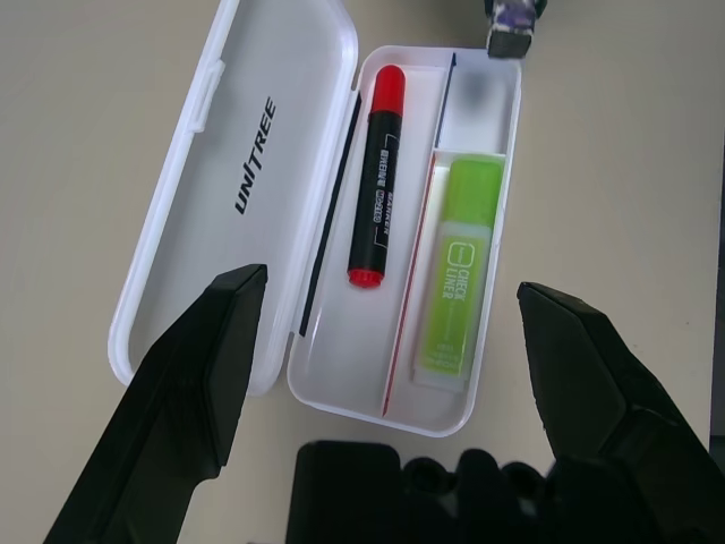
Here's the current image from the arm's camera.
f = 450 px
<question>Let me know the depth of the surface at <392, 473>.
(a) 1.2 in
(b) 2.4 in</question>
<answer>(b)</answer>
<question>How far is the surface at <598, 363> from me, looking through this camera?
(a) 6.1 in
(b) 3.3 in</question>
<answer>(b)</answer>
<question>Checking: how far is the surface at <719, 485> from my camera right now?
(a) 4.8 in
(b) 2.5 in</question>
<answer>(b)</answer>
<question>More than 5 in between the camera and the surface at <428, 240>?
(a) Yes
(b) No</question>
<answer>(a)</answer>
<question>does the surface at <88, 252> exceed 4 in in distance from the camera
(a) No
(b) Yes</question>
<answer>(b)</answer>
